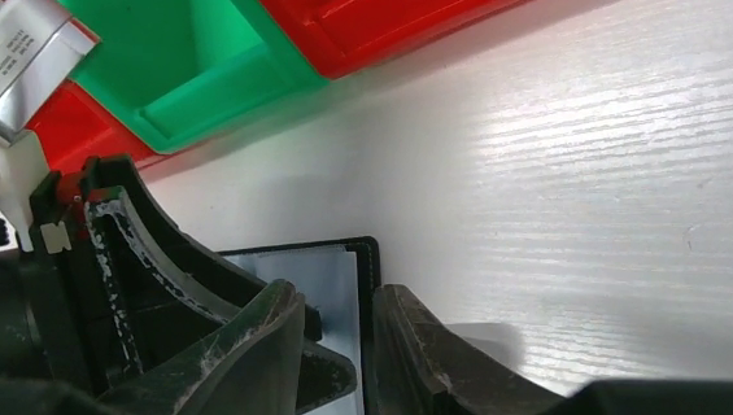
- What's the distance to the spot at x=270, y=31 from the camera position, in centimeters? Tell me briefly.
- The range from the camera to the spot at x=270, y=31 is 22.3 centimeters.
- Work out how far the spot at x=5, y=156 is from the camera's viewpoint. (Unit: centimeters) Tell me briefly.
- The spot at x=5, y=156 lies at roughly 16.0 centimeters from the camera.
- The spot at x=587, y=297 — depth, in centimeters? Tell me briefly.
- The distance between the lens and the spot at x=587, y=297 is 20.4 centimeters.
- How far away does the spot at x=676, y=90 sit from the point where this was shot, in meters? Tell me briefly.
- The estimated depth of the spot at x=676, y=90 from the camera is 0.188 meters.
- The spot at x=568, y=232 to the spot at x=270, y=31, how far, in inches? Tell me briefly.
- The distance of the spot at x=568, y=232 from the spot at x=270, y=31 is about 5.4 inches.
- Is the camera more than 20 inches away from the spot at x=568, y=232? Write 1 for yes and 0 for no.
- 0
